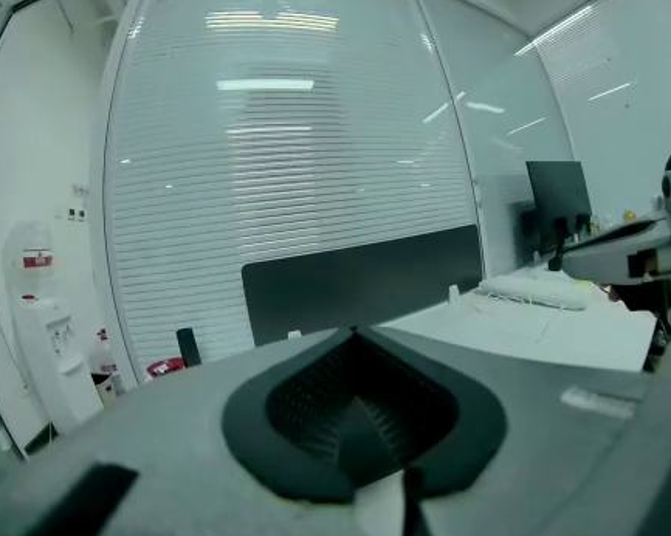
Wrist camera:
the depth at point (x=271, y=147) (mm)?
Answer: I'd say 583 mm.
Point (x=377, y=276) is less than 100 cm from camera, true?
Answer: Yes
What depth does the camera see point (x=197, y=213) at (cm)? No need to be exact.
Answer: It's 56 cm away.
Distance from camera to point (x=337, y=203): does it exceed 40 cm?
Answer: Yes
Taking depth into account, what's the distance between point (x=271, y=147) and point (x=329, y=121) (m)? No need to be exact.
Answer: About 0.20 m.
